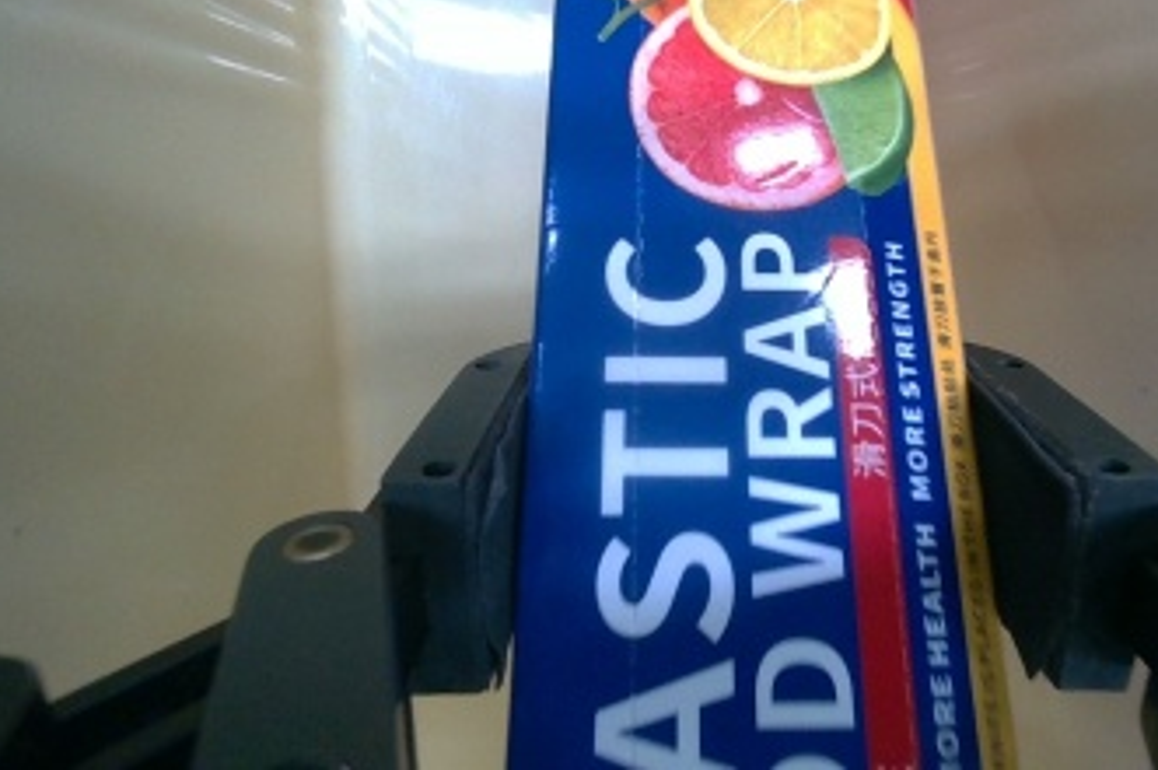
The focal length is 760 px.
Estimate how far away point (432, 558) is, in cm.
7.2
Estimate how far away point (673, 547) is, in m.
0.080
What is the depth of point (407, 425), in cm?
22.3
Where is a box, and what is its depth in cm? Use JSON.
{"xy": [757, 621], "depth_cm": 7.8}
